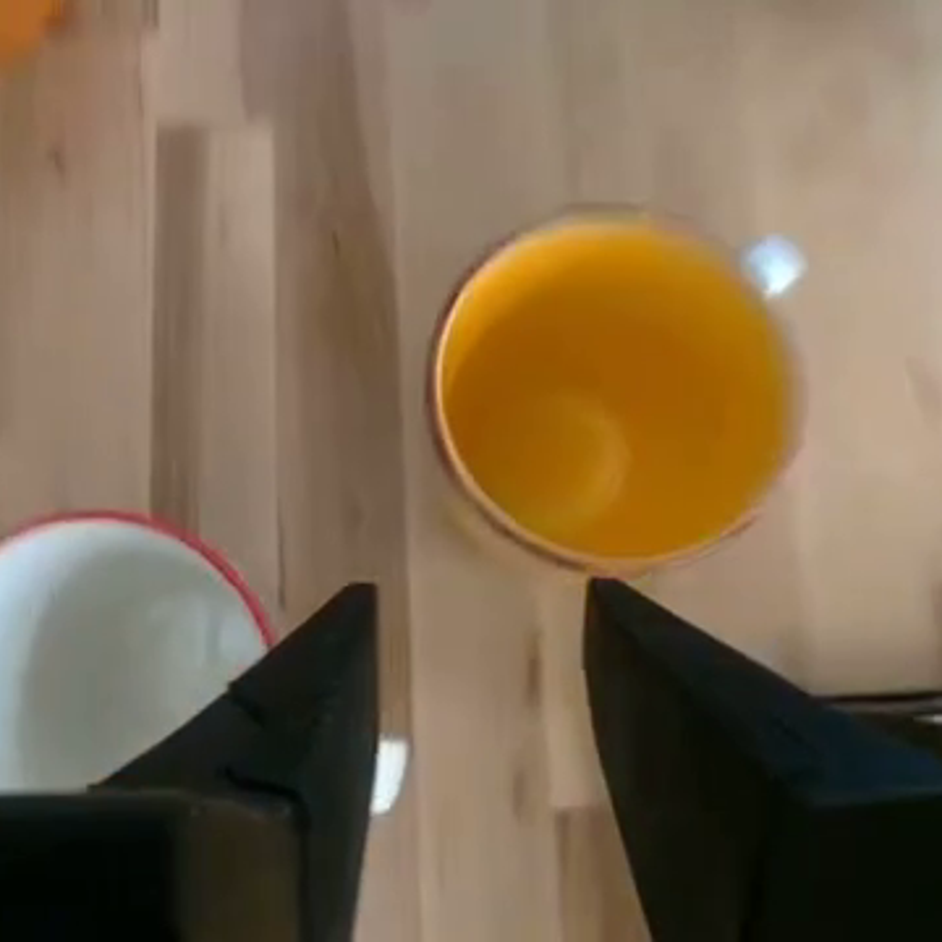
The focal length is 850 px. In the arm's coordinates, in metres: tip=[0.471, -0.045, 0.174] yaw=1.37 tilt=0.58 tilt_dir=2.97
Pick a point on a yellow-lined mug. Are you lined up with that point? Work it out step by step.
Yellow-lined mug: at (613, 362)
Spot straight below the gripper: (445, 643)
Error right in the image ≈ 0.050 m
Error up in the image ≈ 0.084 m
Image right, in the arm's axes = (cos(yaw), sin(yaw)) = (cos(1.37), sin(1.37)) = (0.199, 0.980)
Image up, in the arm's axes = (-sin(yaw), cos(yaw)) = (-0.980, 0.199)
Move = error right × image right + error up × image up = 0.050 × (0.199, 0.980) + 0.084 × (-0.980, 0.199) = (-0.072, 0.066) m
Goal = tip + move = (0.471, -0.045) + (-0.072, 0.066) = (0.399, 0.021) m
Length of the move = √((-0.072)² + 0.066²) = 0.098 m
Lined up (within 0.02 m)? 0.098 ≥ 0.02, so no
